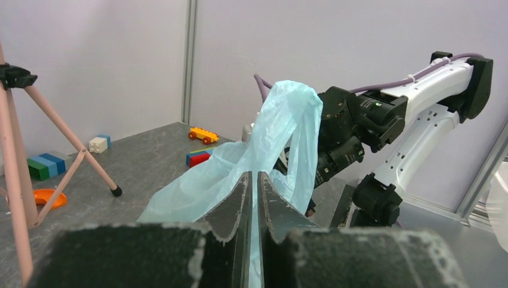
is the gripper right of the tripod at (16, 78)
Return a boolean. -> True
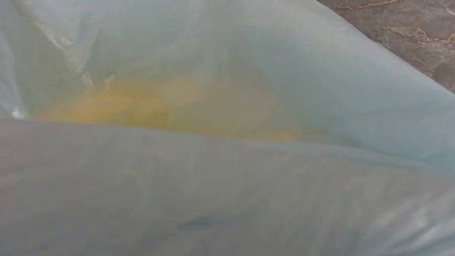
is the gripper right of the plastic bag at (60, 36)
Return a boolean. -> True
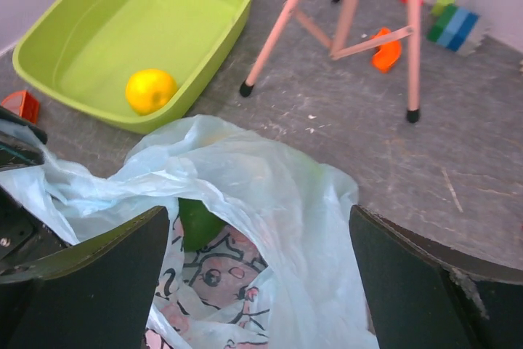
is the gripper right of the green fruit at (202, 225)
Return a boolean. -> True
